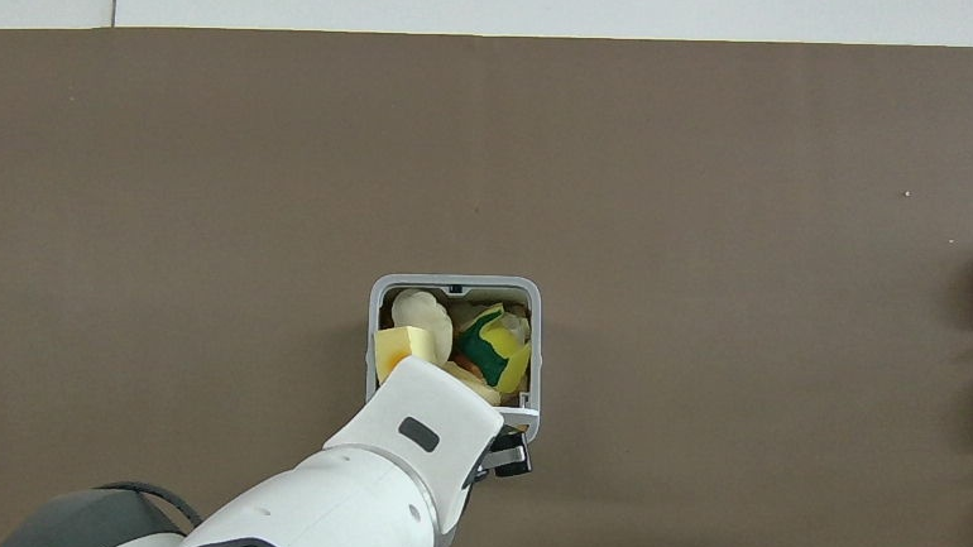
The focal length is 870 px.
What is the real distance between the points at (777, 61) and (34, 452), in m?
0.870
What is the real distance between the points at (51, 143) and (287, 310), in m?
0.306
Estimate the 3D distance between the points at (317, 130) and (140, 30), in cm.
21.9
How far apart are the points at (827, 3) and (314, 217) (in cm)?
60.2
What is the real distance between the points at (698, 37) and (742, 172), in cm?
15.7
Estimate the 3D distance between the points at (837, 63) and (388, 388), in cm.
72.8
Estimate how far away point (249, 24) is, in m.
0.929
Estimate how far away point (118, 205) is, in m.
0.895
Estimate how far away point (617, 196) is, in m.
0.907
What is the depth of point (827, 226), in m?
0.900
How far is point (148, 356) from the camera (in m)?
0.882
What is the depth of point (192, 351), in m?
0.883
